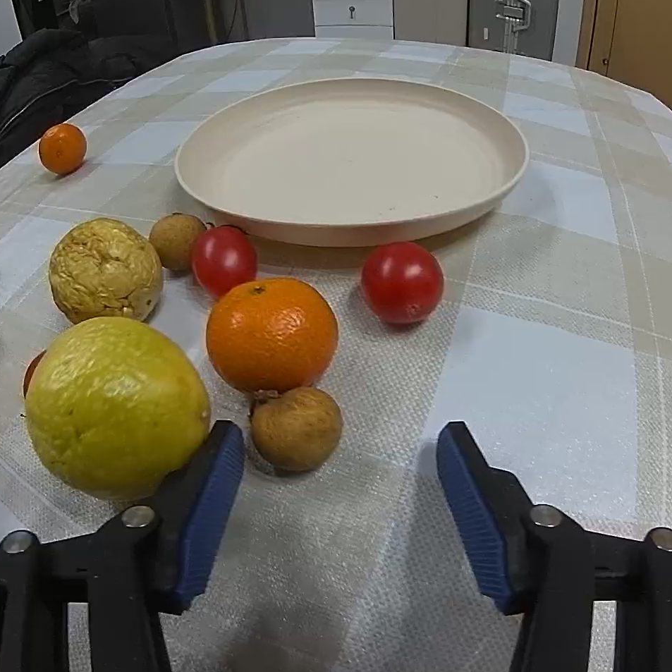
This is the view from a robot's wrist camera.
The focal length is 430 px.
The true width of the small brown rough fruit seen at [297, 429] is 2.6cm.
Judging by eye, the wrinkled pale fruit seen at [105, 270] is 14.3cm from the camera.
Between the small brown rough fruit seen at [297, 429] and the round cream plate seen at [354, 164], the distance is 18.0cm.
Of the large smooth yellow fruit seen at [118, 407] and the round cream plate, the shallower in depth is the large smooth yellow fruit.
